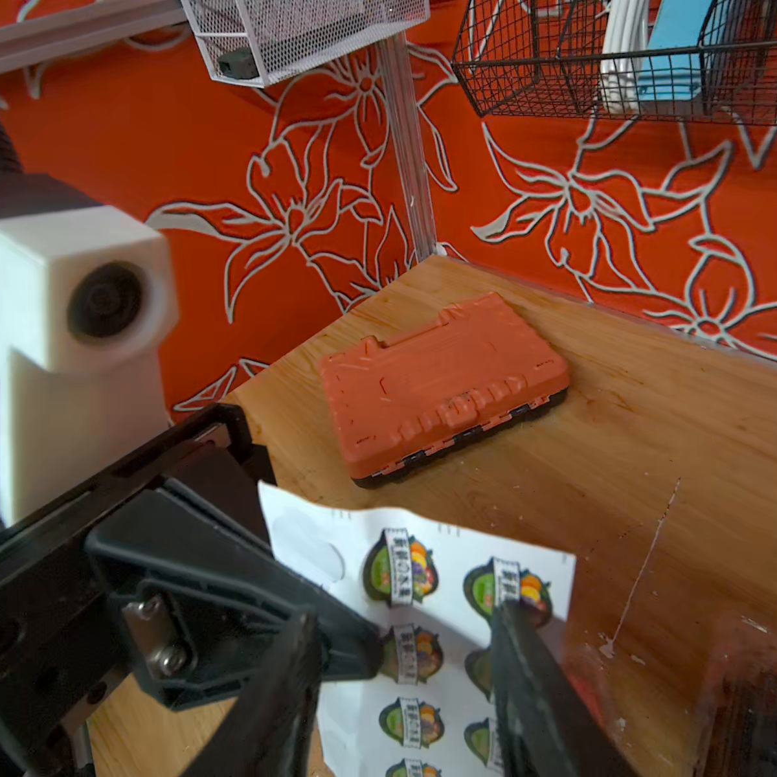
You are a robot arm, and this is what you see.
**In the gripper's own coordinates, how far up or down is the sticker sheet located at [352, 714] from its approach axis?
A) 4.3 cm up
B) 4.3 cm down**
B) 4.3 cm down

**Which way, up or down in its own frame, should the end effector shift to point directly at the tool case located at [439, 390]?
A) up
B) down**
B) down

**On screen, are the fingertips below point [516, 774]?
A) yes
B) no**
B) no

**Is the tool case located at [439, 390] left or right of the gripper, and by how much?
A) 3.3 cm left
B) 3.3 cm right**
B) 3.3 cm right

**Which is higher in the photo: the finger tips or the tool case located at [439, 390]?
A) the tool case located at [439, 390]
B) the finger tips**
A) the tool case located at [439, 390]

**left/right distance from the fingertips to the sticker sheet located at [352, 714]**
1.6 cm left

